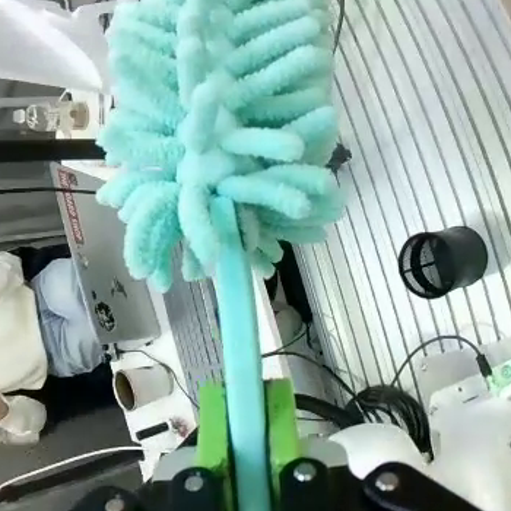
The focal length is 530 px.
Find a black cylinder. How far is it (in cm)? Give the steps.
Pixel: (441, 262)
Edge pixels: (431, 232), (454, 288)
Size in the image = √((454 - 431)² + (288 - 232)²) = 61 px
Real size ≈ 5.7 cm
Depth = focal length × real size / size in the image = 530 × 5.7 / 61 = 49.5 cm
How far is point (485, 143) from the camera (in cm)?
49.5
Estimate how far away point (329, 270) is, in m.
0.684
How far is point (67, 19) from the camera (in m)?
0.798
